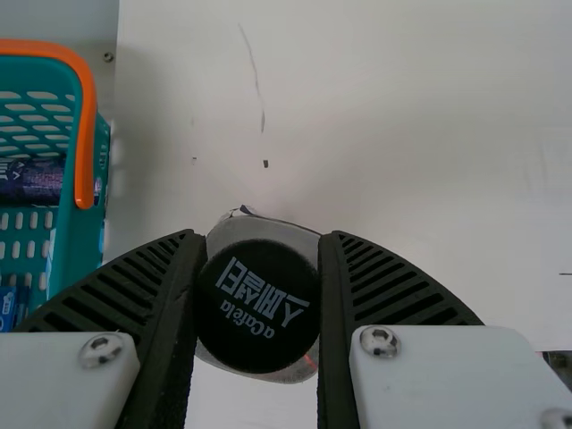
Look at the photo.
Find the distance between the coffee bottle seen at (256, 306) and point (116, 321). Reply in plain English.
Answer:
I'd say 0.038 m.
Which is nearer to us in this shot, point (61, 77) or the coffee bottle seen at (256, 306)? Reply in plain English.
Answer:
the coffee bottle seen at (256, 306)
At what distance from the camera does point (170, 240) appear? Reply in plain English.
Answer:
Its depth is about 0.117 m.
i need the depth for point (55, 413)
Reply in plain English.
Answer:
I'd say 0.055 m.
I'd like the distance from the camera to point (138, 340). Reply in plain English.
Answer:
0.077 m or so.
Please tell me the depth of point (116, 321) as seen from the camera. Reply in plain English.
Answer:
Somewhere near 0.080 m.
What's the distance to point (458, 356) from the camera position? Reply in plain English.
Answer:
Point (458, 356) sits about 0.064 m away.
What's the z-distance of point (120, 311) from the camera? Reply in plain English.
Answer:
It's 0.086 m away.
